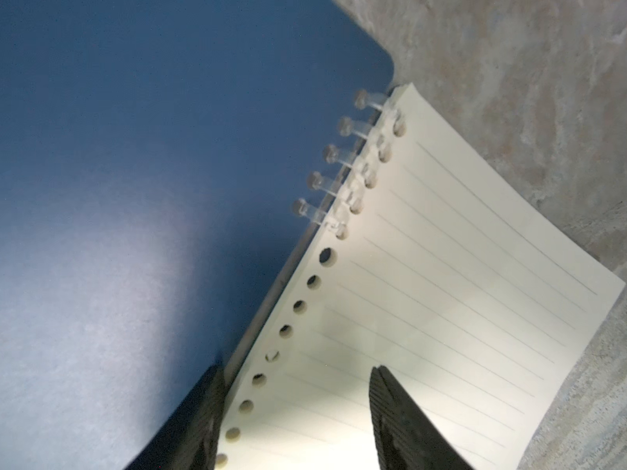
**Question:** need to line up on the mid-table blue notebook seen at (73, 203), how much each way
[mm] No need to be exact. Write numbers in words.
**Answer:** sixty-six millimetres to the left, sixty millimetres up

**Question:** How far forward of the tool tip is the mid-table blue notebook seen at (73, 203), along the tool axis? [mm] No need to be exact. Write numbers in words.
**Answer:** eleven millimetres

